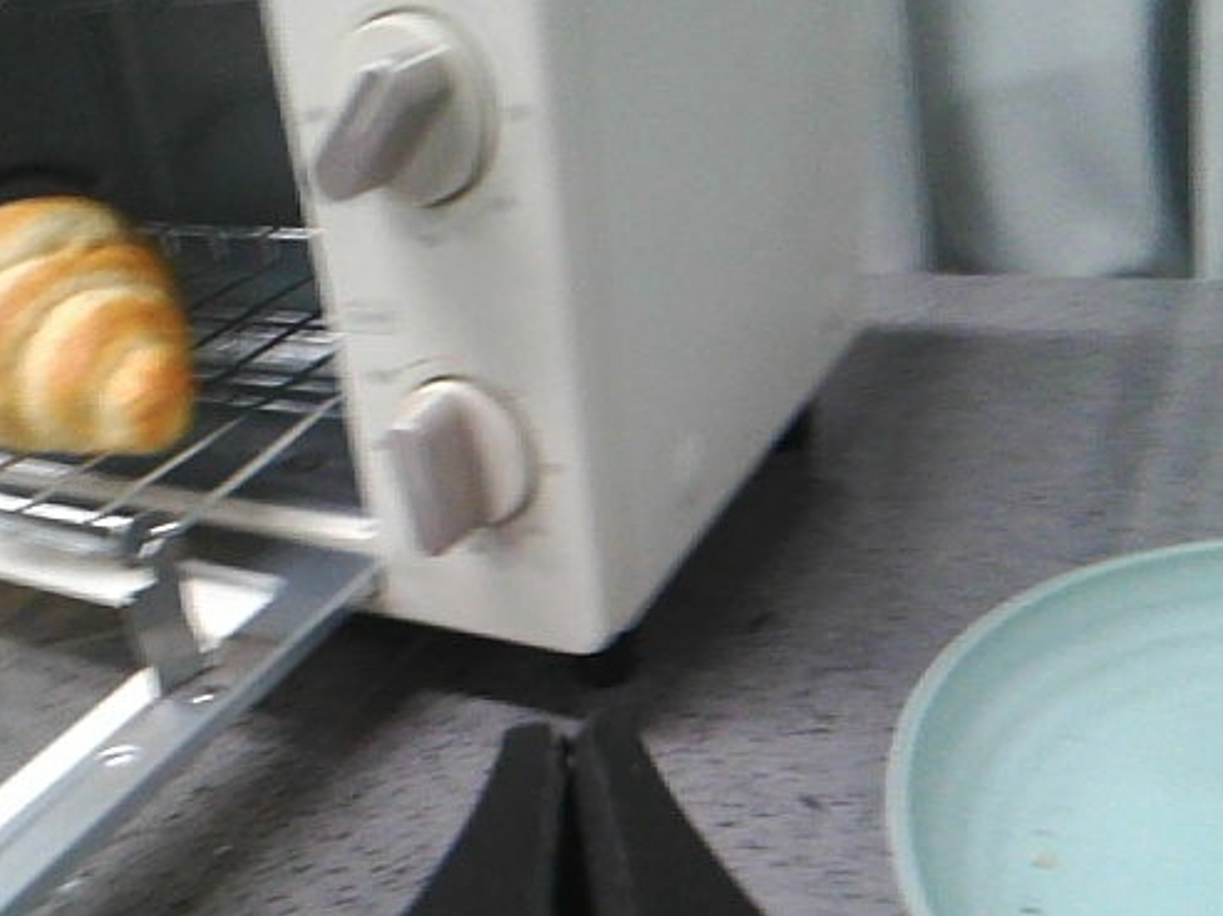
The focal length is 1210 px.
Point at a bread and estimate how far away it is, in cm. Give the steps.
Position in the image: (21, 328)
Edges: (18, 202), (18, 450)
Apparent size = 450 - 202 = 248 px
Physical size ≈ 6.5 cm
Distance = focal length × physical size / apparent size = 1210 × 6.5 / 248 = 31.7 cm
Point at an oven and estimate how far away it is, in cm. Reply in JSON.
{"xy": [489, 184], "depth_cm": 24.1}
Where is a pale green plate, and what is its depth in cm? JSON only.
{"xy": [1125, 808], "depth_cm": 25.6}
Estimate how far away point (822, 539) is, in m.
0.375
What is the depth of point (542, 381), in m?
0.257
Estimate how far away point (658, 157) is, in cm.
26.7
